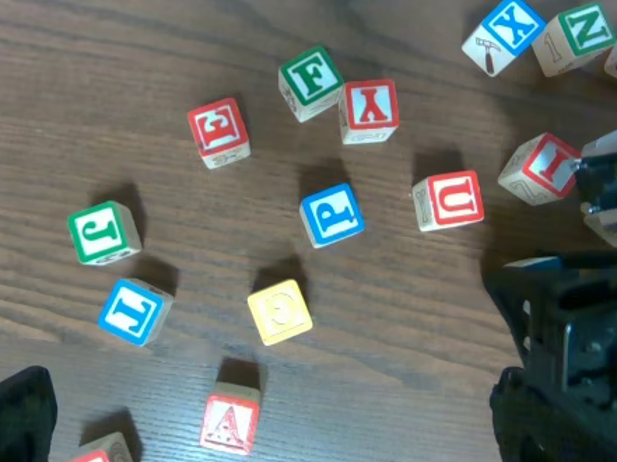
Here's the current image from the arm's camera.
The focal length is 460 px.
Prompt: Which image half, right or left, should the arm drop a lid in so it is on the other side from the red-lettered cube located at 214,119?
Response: right

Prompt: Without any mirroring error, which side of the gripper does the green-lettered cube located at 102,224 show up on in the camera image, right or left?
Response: left

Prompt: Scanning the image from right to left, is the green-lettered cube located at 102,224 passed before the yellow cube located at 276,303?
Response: no

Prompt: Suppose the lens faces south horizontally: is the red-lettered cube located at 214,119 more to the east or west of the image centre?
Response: east

